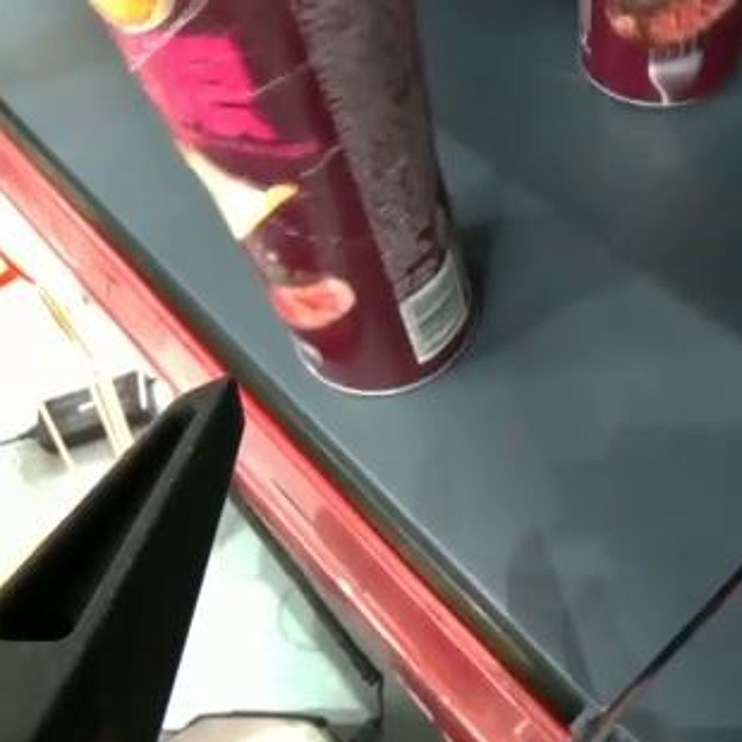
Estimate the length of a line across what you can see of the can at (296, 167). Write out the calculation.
Actual size ≈ 6.1 cm
Opposite edges: (220, 213), (428, 88)
Size in the image = √((428 − 220)² + (213 − 88)²) = 243 px
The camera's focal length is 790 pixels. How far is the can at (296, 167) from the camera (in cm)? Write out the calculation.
Depth = focal length × actual size / size in the image = 790 × 6.1 / 243 = 19.8 cm
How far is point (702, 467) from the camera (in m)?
0.254
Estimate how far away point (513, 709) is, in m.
0.234
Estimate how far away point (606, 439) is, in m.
0.264
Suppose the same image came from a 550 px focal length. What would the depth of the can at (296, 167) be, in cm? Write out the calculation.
Depth = focal length × actual size / size in the image = 550 × 6.1 / 243 = 13.8 cm
